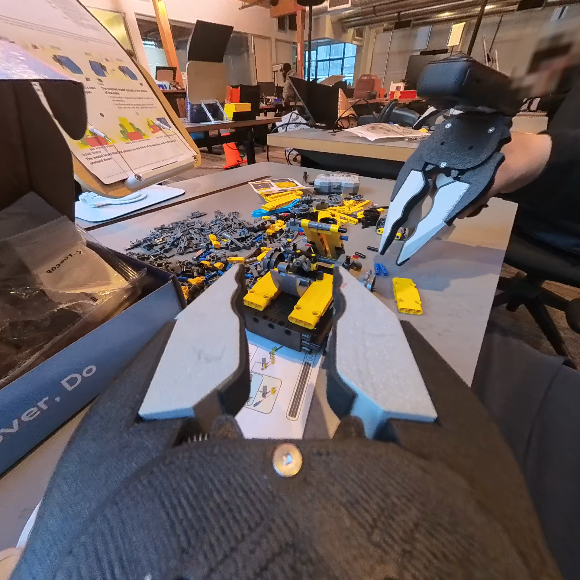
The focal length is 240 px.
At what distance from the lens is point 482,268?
0.322m

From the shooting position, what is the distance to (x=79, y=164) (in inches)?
14.42

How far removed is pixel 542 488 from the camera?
0.204 metres

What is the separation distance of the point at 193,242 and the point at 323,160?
60.8 cm

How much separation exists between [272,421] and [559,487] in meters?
0.251

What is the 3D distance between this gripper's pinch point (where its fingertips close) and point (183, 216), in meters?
0.413

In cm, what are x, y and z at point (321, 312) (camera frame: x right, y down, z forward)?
(2.7, 1.9, 20.5)

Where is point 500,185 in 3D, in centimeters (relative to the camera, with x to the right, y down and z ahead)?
(23.6, -11.7, 27.3)

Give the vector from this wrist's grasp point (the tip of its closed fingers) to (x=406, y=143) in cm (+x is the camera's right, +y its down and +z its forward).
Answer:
(31.1, -37.5, 49.8)

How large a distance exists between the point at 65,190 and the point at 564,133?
1.677 ft

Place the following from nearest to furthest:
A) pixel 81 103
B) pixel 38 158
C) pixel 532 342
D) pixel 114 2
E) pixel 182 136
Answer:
pixel 81 103 → pixel 38 158 → pixel 182 136 → pixel 532 342 → pixel 114 2

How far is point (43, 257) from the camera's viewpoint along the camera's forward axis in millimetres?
202

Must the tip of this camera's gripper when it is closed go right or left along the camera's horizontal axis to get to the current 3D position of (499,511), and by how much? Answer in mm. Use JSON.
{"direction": "right", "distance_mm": 40}

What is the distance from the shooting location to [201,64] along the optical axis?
5.229ft

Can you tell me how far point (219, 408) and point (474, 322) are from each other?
273 mm

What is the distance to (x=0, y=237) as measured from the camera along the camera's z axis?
8.27 inches

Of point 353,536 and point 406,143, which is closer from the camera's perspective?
point 353,536

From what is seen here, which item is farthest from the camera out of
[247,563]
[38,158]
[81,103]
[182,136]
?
[182,136]

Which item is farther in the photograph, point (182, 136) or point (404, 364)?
point (182, 136)

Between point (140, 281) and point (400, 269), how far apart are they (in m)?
0.298

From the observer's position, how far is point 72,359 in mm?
162

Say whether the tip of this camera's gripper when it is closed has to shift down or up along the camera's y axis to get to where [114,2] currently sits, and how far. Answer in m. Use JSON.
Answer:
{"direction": "up", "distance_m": 5.715}

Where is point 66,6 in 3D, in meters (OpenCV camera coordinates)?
(-0.405, -0.514, 0.442)

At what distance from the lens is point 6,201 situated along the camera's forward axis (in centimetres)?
22.4

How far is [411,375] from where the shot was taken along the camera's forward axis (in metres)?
0.071

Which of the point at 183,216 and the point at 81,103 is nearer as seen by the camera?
the point at 81,103

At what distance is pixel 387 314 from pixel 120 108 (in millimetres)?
610
